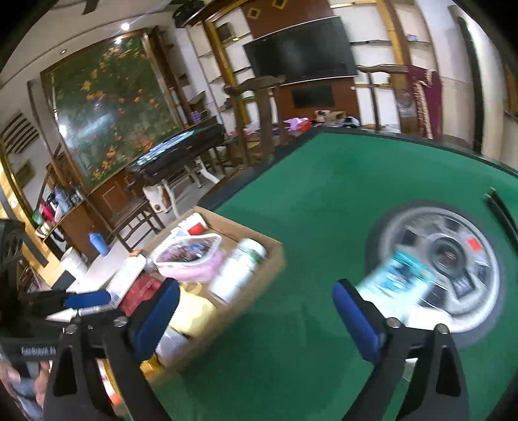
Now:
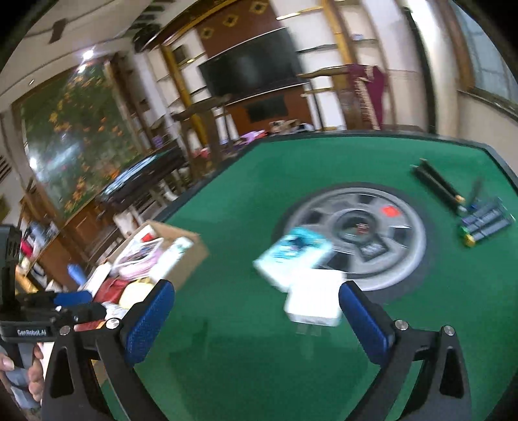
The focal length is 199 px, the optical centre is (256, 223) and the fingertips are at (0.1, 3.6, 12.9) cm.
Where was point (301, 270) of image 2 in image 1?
[410, 306]
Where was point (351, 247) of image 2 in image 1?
[445, 281]
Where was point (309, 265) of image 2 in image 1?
[415, 300]
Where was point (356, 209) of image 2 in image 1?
[447, 236]
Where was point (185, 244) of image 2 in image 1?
[257, 251]
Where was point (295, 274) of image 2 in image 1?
[406, 312]
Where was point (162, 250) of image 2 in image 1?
[223, 253]
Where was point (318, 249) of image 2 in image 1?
[423, 282]
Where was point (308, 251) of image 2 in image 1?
[417, 285]
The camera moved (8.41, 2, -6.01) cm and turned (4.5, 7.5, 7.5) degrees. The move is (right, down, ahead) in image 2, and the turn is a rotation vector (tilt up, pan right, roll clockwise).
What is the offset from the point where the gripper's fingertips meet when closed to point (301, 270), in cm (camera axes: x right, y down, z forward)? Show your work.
Match in image 1: (410, 306)
Lens distortion: too large to triangulate
Depth by eye: about 19.6 cm
Right of the camera: about 4.7 cm
Down from the camera: about 4.8 cm
From the fingertips = (right, down, depth) - fingertips = (4.7, 4.8, 19.6) - (0.1, 3.6, 12.9) = (4.6, 1.2, 6.7) cm
Between the fingers? no
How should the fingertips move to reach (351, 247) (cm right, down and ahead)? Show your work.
Match in image 1: (445, 281)
Lens distortion: too large to triangulate
Depth by eye: about 21.8 cm
Right of the camera: about 11.4 cm
Down from the camera: about 2.9 cm
From the fingertips = (right, down, depth) - fingertips = (11.4, 2.9, 21.8) - (0.1, 3.6, 12.9) = (11.3, -0.7, 8.9) cm
Between the fingers? no
